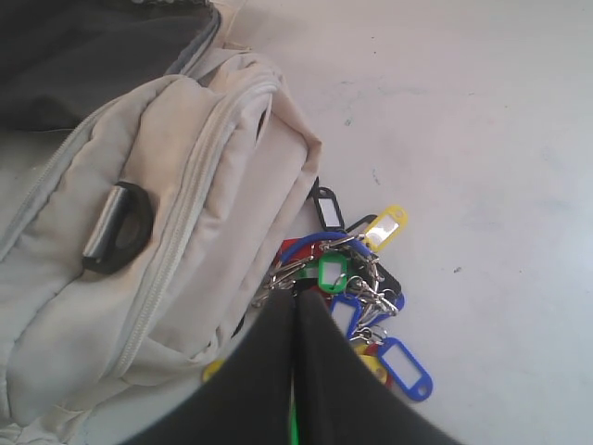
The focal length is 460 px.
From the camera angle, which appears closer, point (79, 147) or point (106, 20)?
point (79, 147)

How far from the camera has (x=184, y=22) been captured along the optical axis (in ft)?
1.338

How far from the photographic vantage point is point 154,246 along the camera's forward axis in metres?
0.230

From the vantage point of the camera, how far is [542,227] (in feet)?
1.231

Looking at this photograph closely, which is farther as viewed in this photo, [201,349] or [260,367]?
[201,349]

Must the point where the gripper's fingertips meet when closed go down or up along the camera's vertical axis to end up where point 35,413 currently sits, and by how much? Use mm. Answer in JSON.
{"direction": "down", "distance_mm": 63}

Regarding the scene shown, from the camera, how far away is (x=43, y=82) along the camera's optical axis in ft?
1.157

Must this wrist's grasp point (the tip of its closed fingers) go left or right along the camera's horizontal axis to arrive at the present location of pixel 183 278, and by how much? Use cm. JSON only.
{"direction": "left", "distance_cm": 5.8}

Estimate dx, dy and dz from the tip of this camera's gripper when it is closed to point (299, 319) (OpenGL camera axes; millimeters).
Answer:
(1, 7, 22)

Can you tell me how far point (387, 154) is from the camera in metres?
0.423

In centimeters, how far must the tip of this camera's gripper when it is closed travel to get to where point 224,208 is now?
13.2

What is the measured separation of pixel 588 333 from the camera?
1.093 feet

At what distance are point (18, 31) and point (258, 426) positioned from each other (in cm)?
46.2

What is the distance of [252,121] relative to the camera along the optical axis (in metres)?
0.249

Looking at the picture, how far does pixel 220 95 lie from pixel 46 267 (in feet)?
0.405

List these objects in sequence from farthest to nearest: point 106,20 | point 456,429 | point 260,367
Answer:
point 106,20
point 456,429
point 260,367

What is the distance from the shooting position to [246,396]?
7.1cm

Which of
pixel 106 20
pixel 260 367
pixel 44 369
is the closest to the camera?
pixel 260 367

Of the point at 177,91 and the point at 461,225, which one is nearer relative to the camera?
the point at 177,91

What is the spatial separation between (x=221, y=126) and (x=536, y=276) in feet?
0.895

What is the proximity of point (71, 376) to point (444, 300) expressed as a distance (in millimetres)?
259

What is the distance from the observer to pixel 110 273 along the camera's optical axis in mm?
231

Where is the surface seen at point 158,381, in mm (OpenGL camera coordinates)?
(-98, -128, -331)

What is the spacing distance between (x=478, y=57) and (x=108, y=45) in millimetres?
354

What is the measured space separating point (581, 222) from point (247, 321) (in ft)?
0.922

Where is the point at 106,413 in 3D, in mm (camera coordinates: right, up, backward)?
(-136, -152, -332)

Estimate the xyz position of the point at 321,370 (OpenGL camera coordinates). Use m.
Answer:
(0.005, -0.029, -0.080)
